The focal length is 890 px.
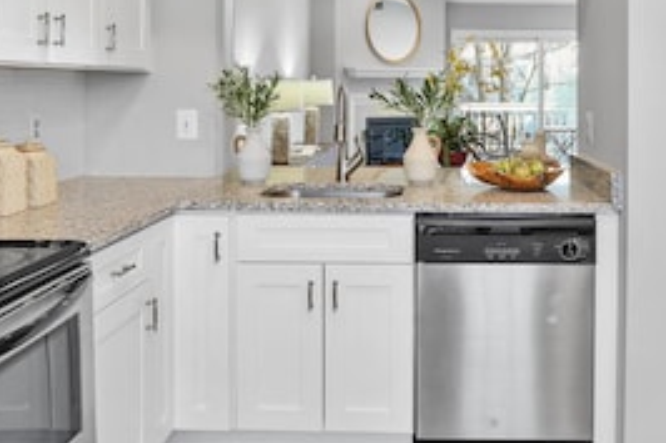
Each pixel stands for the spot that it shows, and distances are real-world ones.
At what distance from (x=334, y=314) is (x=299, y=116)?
16.0ft

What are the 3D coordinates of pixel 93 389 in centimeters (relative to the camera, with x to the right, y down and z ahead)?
(-55, 38, 223)

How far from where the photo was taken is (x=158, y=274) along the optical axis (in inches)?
110

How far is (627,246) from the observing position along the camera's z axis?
2.57 m

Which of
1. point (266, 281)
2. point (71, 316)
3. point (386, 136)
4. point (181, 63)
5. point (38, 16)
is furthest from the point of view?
point (386, 136)

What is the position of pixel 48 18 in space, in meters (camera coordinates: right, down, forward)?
(-0.78, -0.57, 2.52)

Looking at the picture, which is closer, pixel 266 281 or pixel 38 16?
pixel 38 16

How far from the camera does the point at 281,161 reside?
13.6 feet

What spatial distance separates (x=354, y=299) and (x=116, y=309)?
0.76 metres

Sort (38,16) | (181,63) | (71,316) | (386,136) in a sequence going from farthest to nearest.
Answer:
(386,136), (181,63), (38,16), (71,316)

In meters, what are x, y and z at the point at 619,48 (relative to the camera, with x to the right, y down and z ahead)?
(0.87, -0.52, 2.59)

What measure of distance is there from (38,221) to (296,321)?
33.4 inches

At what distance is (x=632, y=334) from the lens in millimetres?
2600

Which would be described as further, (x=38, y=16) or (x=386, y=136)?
(x=386, y=136)

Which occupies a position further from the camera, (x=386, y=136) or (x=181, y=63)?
(x=386, y=136)

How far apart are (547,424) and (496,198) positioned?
716 millimetres

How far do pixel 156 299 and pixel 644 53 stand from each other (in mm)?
1614

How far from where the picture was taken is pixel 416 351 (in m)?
2.87

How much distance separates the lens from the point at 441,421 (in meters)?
2.90

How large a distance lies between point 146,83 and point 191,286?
3.13ft

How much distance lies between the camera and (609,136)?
9.18 ft

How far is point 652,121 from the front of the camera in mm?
2497

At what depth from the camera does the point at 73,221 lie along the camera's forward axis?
249cm
